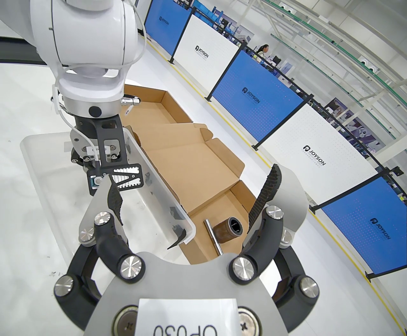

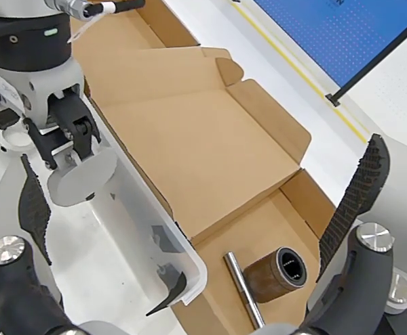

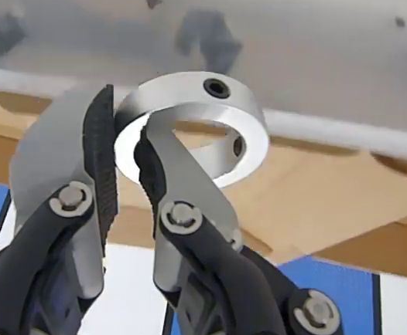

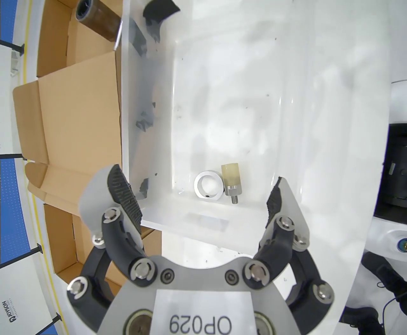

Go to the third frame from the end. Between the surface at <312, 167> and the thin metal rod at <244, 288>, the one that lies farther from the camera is the surface at <312, 167>.
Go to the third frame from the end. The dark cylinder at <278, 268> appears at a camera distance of 0.402 m.
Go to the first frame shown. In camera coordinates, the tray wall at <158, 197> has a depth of 0.348 m.
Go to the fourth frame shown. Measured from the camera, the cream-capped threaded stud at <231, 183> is 0.219 m away.
